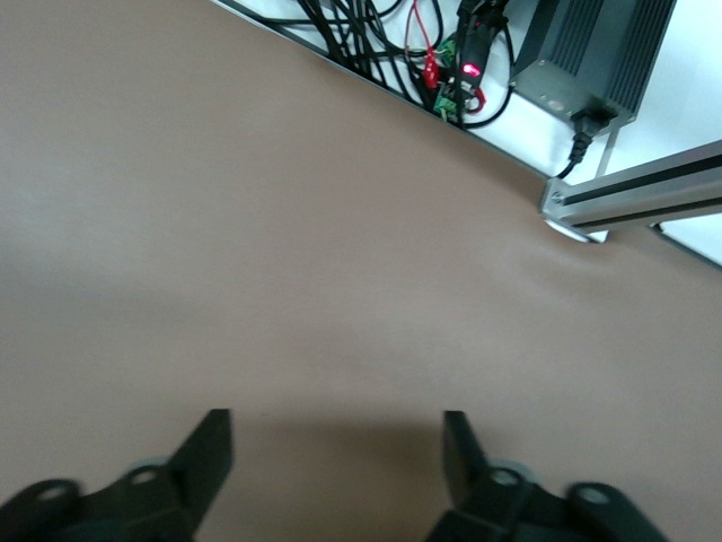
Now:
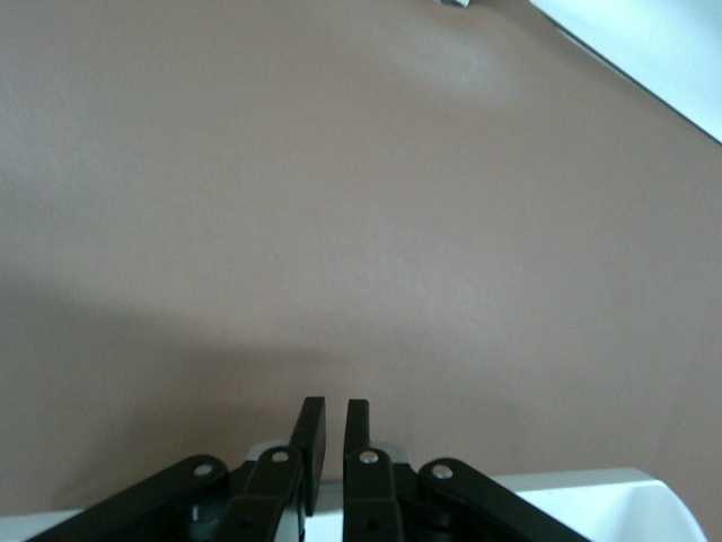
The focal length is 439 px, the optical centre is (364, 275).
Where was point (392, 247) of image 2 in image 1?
[545, 445]
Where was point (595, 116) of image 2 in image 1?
[706, 316]
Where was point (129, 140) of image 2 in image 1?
[358, 380]
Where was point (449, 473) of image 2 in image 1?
on the gripper
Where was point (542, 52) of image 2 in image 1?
[660, 270]
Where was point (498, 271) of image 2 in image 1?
[630, 458]
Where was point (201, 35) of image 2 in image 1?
[409, 295]
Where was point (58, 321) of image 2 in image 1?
[304, 524]
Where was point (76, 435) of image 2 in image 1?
out of view
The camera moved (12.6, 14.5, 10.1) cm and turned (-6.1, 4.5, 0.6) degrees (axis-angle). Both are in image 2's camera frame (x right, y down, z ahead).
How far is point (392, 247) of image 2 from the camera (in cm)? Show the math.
In image 1: (545, 445)
Lens distortion: small
With the camera's turn undone = (545, 445) rotated by (6.1, -4.5, -0.6) degrees = (502, 388)
Shift in y = 388 − 247 = 141 px
Pixels from centre = 388 − 275 = 113 px
Depth = (focal length × move down − pixels from centre × move ahead) ÷ shift = (439 × 14.5 − 113 × 10.1) ÷ 141 = (6365.5 − 1141.3) ÷ 141 = 5224.2 ÷ 141 = 37.1 cm
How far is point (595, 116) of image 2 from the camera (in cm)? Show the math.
In image 1: (706, 316)
Lens distortion: small
With the camera's turn undone = (706, 316) rotated by (6.1, -4.5, -0.6) degrees = (653, 265)
Shift in y = 265 − 116 = 149 px
Pixels from centre = 265 − 275 = -10 px
Depth = (focal length × move down − pixels from centre × move ahead) ÷ shift = (439 × 14.5 − (-10) × 10.1) ÷ 149 = (6365.5 − (-101)) ÷ 149 = 6466.5 ÷ 149 = 43.4 cm
